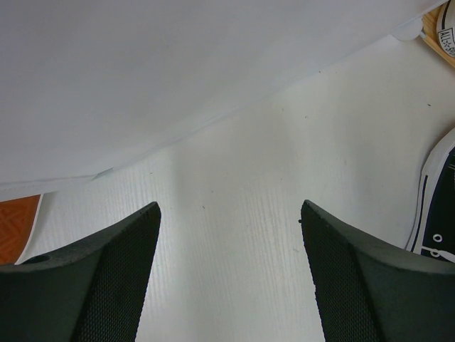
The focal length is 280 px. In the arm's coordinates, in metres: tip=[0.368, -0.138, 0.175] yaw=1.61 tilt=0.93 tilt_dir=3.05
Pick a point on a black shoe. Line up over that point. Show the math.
Black shoe: at (431, 240)
Going straight down, the gripper lands at: (205, 194)
Offset right in the image ≈ 0.267 m
Offset up in the image ≈ -0.059 m
Image right, in the arm's axes = (cos(yaw), sin(yaw)) = (cos(1.61), sin(1.61)) = (-0.039, 0.999)
Image up, in the arm's axes = (-sin(yaw), cos(yaw)) = (-0.999, -0.039)
Move = offset right × image right + offset up × image up = 0.267 × (-0.039, 0.999) + (-0.059) × (-0.999, -0.039) = (0.049, 0.269) m
Target = tip + move = (0.368, -0.138) + (0.049, 0.269) = (0.417, 0.131) m
Length of the move = √(0.049² + 0.269²) = 0.273 m
Lined up to begin with (within 0.02 m)? 0.273 ≥ 0.02, so no
